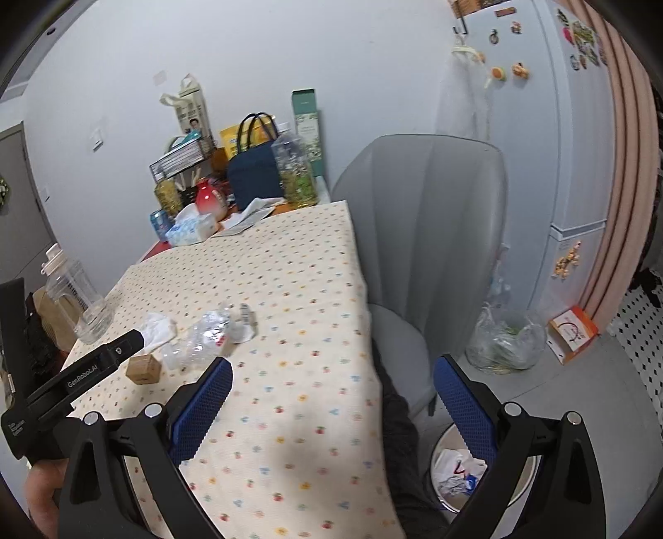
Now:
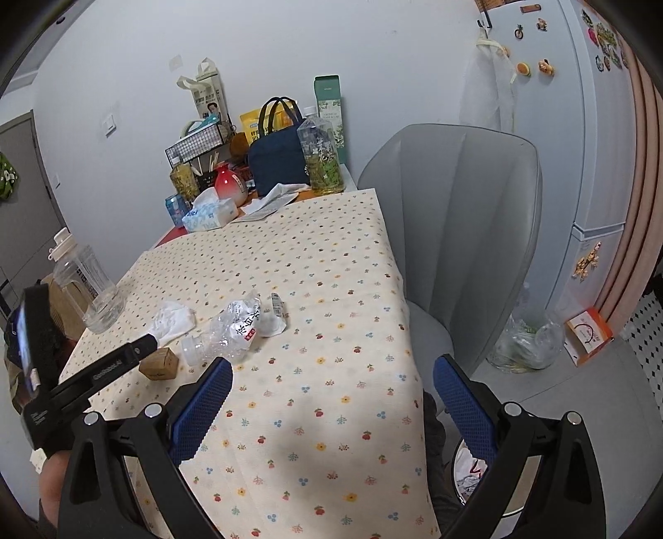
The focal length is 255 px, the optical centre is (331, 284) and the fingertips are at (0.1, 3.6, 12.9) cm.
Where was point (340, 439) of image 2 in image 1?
[297, 433]
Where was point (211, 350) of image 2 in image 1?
[188, 355]
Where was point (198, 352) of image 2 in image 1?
[177, 357]
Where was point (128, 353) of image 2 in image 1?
[104, 356]
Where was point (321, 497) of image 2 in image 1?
[285, 488]
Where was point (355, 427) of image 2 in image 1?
[310, 423]
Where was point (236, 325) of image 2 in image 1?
[209, 332]
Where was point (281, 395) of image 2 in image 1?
[248, 395]
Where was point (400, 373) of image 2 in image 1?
[353, 374]
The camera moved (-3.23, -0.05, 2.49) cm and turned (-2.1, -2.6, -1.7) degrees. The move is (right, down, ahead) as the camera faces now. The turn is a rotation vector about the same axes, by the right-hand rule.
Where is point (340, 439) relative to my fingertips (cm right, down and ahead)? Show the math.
In image 1: (297, 433)
Lens distortion: too large to triangulate
Depth by eye: about 17.8 cm
Right of the camera: about 0.7 cm
Down from the camera: about 12.5 cm
Offset = (right, down, depth) - fingertips = (0.7, 12.5, 17.8) - (0.1, 3.6, 12.9) = (0.6, 8.9, 4.9) cm
Between the fingers? no
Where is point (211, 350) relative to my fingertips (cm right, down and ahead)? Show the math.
In image 1: (188, 355)
Lens distortion: too large to triangulate
Depth by eye: about 24.3 cm
Right of the camera: about -12.8 cm
Down from the camera: about 7.0 cm
Offset = (right, down, depth) - fingertips = (-12.8, 7.0, 24.3) - (0.1, 3.6, 12.9) = (-12.9, 3.4, 11.4) cm
Between the fingers? no
